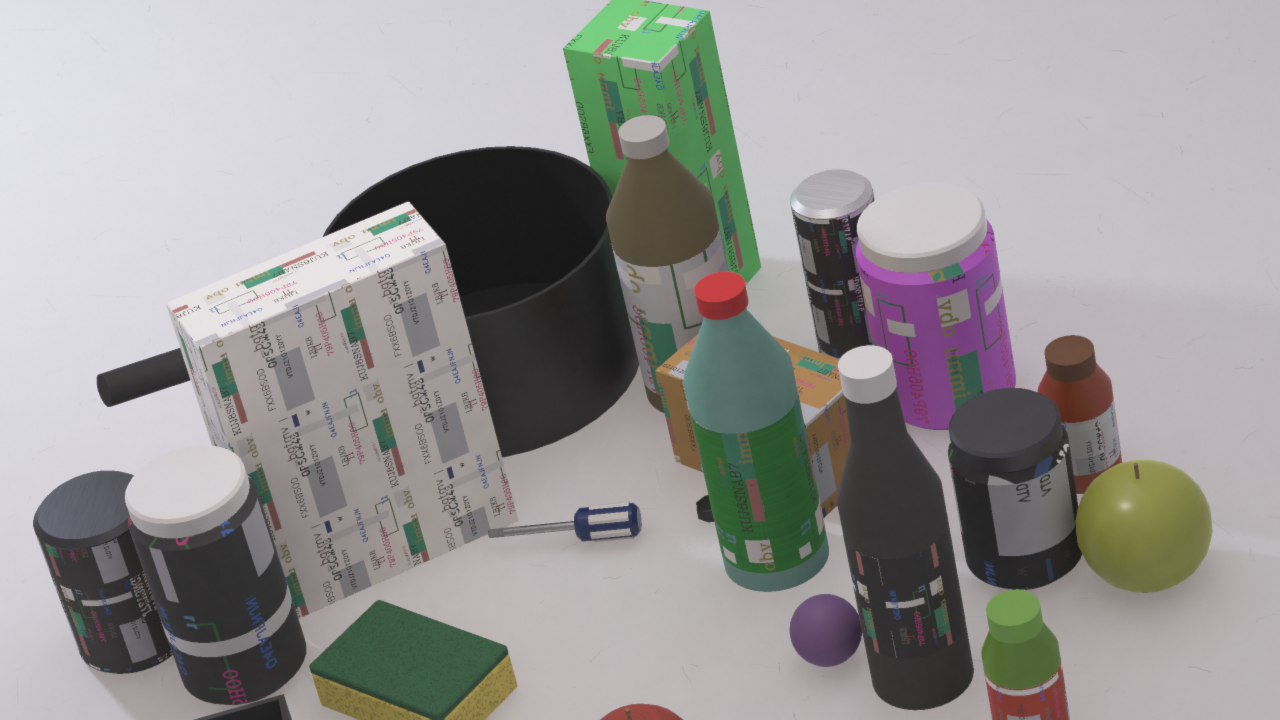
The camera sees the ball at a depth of 2.1 meters.
